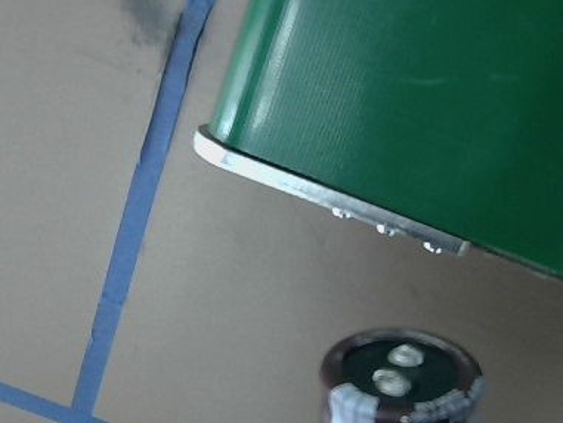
When you look at this picture and think about how far things are from the camera, which would you say is nearer, the surface at (x=250, y=395) or the surface at (x=491, y=46)?
A. the surface at (x=491, y=46) B. the surface at (x=250, y=395)
Answer: A
When you look at this picture and think about how far things are from the camera, which would you say is nearer, the surface at (x=96, y=312) or the surface at (x=457, y=232)?
A. the surface at (x=457, y=232) B. the surface at (x=96, y=312)
Answer: A
Tell me the distance between the camera and the surface at (x=284, y=290).
A. 14 centimetres B. 55 centimetres C. 28 centimetres
Answer: C
Can you tell how far the surface at (x=108, y=135) is from the camera?
A. 27 centimetres B. 79 centimetres C. 46 centimetres
Answer: A
Tell me the distance from the viewpoint to the surface at (x=200, y=366).
A. 46 centimetres B. 30 centimetres
Answer: B
Between the surface at (x=284, y=290) and the surface at (x=491, y=46), how far is it?
A. 7 centimetres B. 14 centimetres
Answer: B
